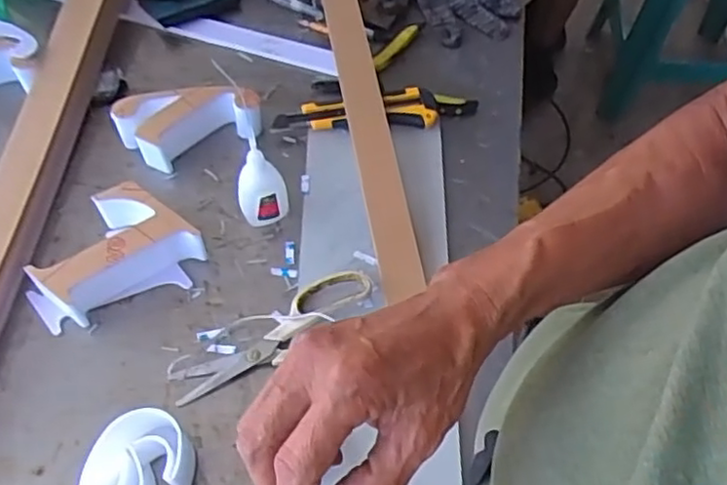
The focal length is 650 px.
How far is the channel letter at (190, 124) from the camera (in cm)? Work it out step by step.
Opposite edges: (118, 135), (261, 117)
Physical size ~ 14.4 cm
Size in pixels = sqrt((261 - 118)**2 + (135 - 117)**2) = 144 px
Depth = focal length * physical size / size in pixels = 650 * 14.4 / 144 = 65.0 cm
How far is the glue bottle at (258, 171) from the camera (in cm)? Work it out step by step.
Opposite edges: (244, 90), (261, 227)
Physical size ~ 12.2 cm
Size in pixels = sqrt((261 - 244)**2 + (227 - 90)**2) = 138 px
Depth = focal length * physical size / size in pixels = 650 * 12.2 / 138 = 57.5 cm
